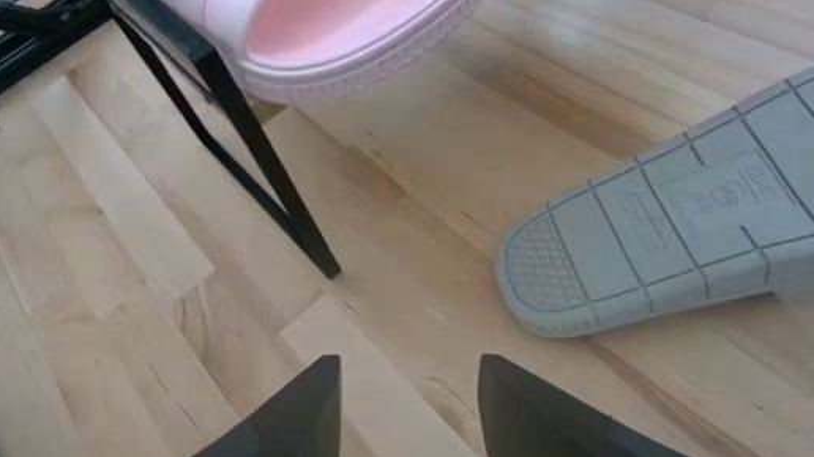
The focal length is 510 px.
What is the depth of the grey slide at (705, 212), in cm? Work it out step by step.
Actual size ≈ 8.9 cm
Opposite edges: (676, 138), (738, 296)
Size in pixels = √((738 − 676)² + (296 − 138)²) = 170 px
Depth = focal length × actual size ÷ size in pixels = 510 × 8.9 ÷ 170 = 26.7 cm
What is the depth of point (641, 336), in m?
0.283
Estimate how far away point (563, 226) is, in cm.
28.5
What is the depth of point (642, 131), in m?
0.347
